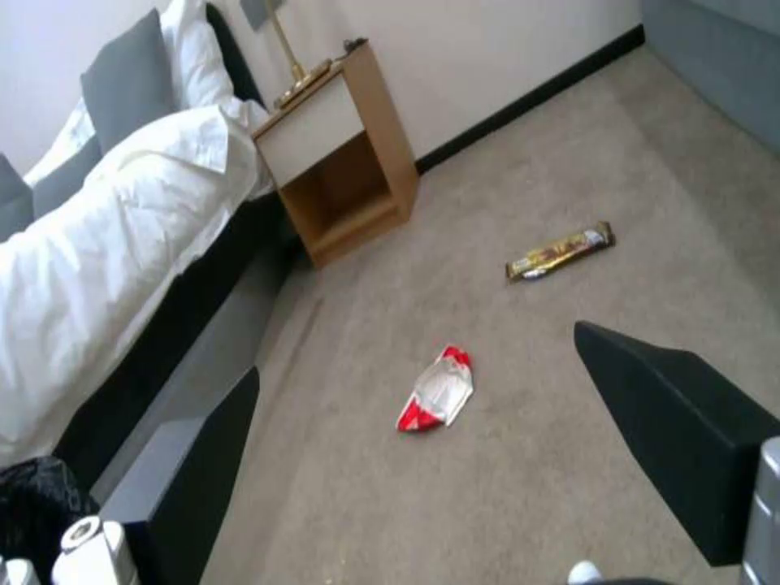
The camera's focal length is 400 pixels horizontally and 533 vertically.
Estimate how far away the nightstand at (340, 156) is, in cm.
138.7
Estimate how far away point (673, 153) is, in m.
0.814
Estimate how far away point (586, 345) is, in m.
0.122
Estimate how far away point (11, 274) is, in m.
0.733
